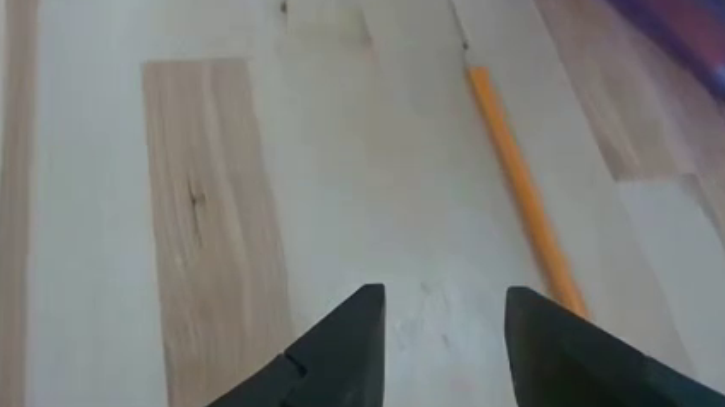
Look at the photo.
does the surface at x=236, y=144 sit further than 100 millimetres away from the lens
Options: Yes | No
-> Yes
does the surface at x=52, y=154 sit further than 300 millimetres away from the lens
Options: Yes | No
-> No
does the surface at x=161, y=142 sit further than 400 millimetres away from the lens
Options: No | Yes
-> No
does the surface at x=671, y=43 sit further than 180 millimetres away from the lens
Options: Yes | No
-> Yes
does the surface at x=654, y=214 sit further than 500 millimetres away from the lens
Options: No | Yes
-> No
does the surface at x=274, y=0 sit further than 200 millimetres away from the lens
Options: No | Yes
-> Yes
